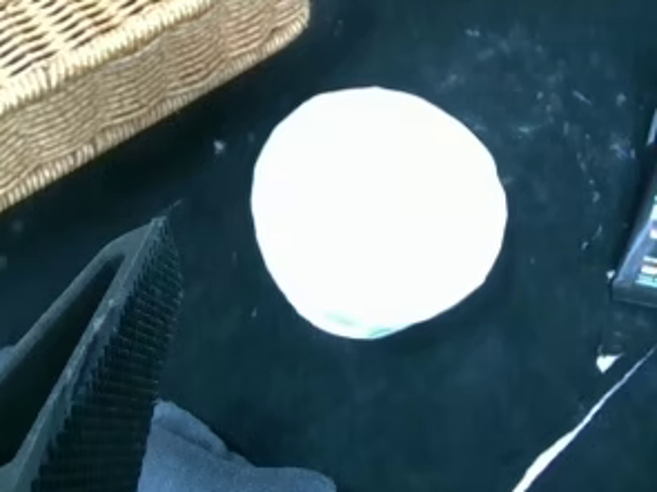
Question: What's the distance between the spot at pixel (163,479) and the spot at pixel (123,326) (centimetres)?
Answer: That's roughly 15.8 cm.

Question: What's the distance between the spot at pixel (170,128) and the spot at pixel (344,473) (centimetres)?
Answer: That's roughly 17.0 cm.

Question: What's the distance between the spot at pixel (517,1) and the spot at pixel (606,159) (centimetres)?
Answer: That's roughly 10.1 cm.

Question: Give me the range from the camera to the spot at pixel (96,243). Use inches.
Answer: The spot at pixel (96,243) sits about 12.2 in away.

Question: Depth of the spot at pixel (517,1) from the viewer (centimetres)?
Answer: Approximately 38.4 cm.

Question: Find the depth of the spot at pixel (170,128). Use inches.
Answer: Roughly 13.1 in from the viewpoint.

